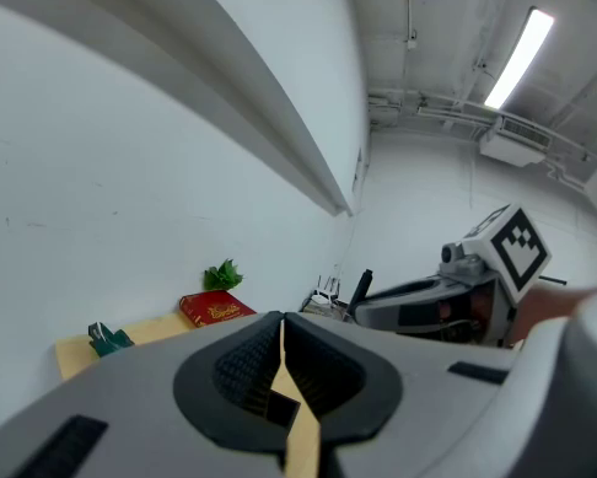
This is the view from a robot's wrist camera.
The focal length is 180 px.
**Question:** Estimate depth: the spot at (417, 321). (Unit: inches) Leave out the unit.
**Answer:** 5.7

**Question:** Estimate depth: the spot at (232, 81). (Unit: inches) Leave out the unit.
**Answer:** 17.1

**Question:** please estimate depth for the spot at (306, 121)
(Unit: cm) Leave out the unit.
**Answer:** 63.8

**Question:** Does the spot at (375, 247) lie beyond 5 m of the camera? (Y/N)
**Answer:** N

